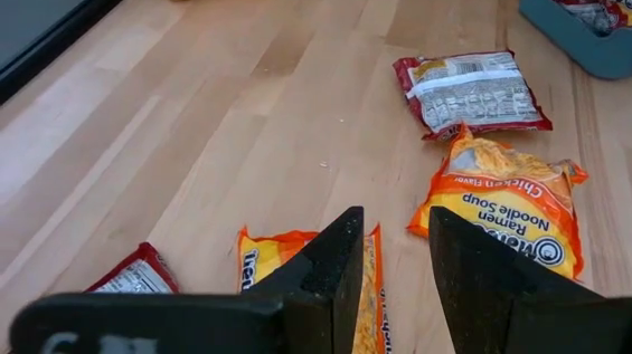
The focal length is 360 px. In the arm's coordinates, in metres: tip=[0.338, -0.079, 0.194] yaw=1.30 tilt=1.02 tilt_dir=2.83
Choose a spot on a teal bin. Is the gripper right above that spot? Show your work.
Teal bin: pixel (615, 56)
Where the gripper would land: (358, 351)
Error right in the image ≈ 0.289 m
Error up in the image ≈ 0.292 m
Image right, in the arm's axes = (cos(yaw), sin(yaw)) = (cos(1.30), sin(1.30)) = (0.267, 0.964)
Image up, in the arm's axes = (-sin(yaw), cos(yaw)) = (-0.964, 0.267)
Move = error right × image right + error up × image up = 0.289 × (0.267, 0.964) + 0.292 × (-0.964, 0.267) = (-0.204, 0.357) m
New position = tip + move = (0.338, -0.079) + (-0.204, 0.357) = (0.134, 0.278) m
Length of the move = √((-0.204)² + 0.357²) = 0.411 m
Lined up (within 0.02 m)? 0.411 ≥ 0.02, so no
